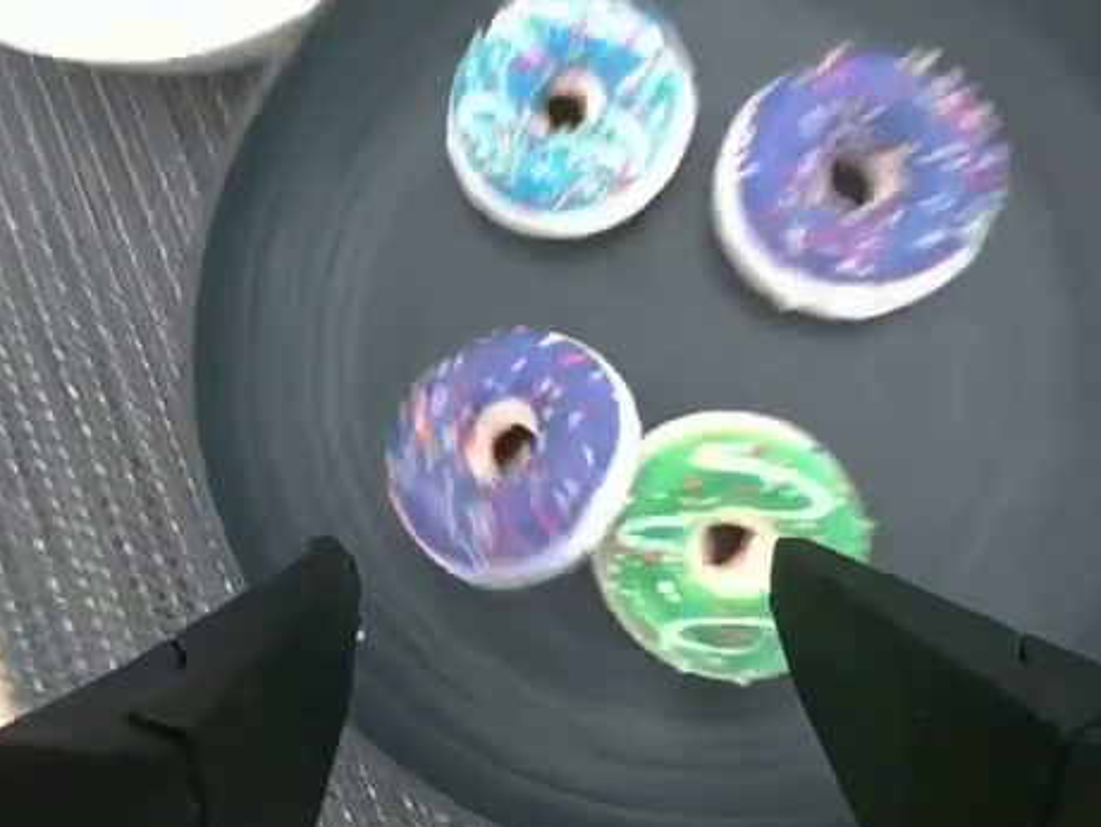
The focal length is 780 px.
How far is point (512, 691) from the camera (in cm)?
15.8
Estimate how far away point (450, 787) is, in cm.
14.6
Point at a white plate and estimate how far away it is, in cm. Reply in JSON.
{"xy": [134, 34], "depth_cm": 16.9}
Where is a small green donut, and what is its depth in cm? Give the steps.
Position in the image: (743, 486)
Edge pixels: (649, 648), (802, 432)
Size in pixels = sqrt((802 - 649)**2 + (648 - 432)**2) = 265 px
Real size ~ 4.9 cm
Distance = focal length * real size / size in pixels = 780 * 4.9 / 265 = 14.4 cm
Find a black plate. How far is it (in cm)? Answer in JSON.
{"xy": [1030, 409], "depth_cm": 14.5}
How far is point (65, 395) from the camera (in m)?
0.193
